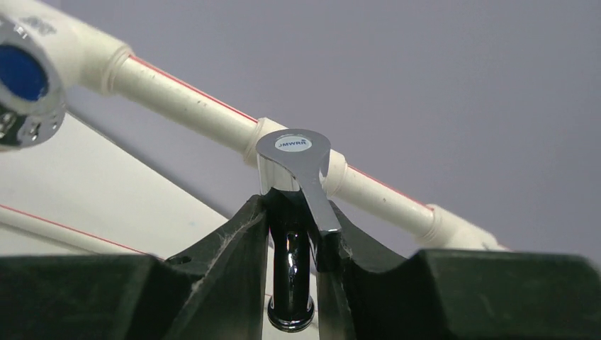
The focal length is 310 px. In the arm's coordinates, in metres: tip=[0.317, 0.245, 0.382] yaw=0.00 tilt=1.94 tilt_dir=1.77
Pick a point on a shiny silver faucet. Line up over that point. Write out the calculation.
Shiny silver faucet: at (294, 177)
Where the gripper would land: (292, 206)
Error right in the image: about -0.011 m
Error up in the image: about -0.022 m (measured in the arm's xy plane; from this camera angle, the point appears above the landing spot)
Image right, in the arm's axes = (cos(yaw), sin(yaw)) = (cos(0.00), sin(0.00)) = (1.000, 0.000)
Image up, in the arm's axes = (-sin(yaw), cos(yaw)) = (0.000, 1.000)
Move = error right * image right + error up * image up = -0.011 * (1.000, 0.000) + (-0.022) * (0.000, 1.000) = (-0.011, -0.022) m
Goal = tip + move = (0.317, 0.245) + (-0.011, -0.022) = (0.306, 0.223) m
Distance to move = sqrt((-0.011)^2 + (-0.022)^2) = 0.025 m
Already lined up (within 0.02 m)? 0.025 >= 0.02, so no
